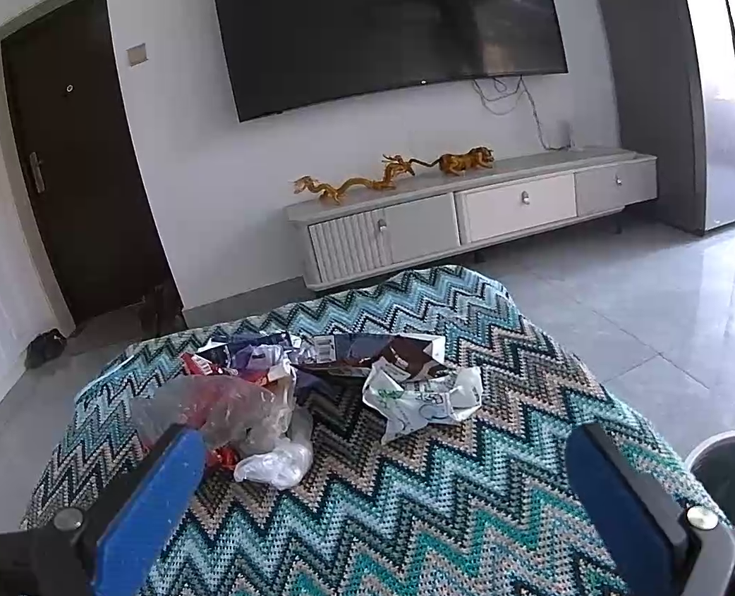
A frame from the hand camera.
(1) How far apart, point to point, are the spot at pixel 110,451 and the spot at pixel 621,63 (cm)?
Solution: 260cm
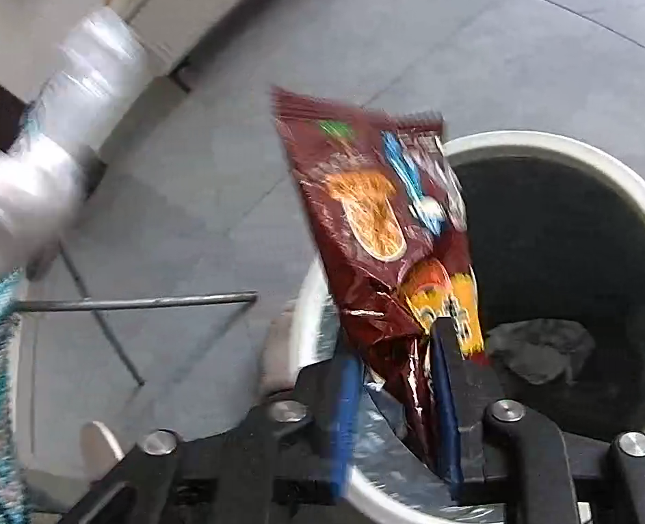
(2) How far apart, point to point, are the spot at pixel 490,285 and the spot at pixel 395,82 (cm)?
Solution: 54cm
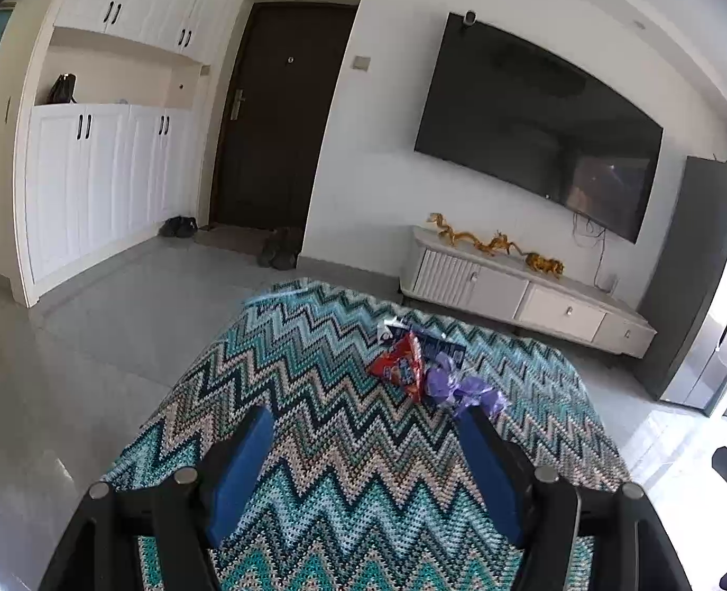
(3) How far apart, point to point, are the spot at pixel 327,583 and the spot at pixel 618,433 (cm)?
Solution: 161cm
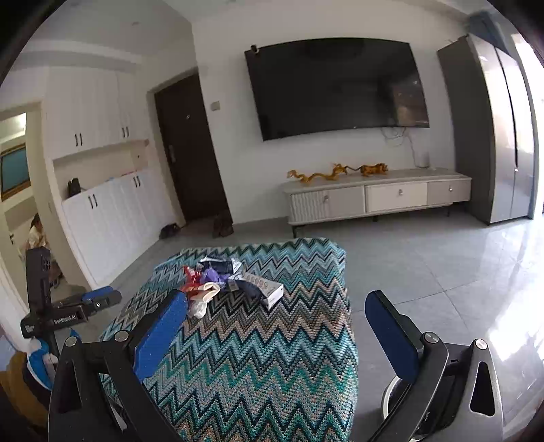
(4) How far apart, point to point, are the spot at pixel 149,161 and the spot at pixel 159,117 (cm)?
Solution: 65cm
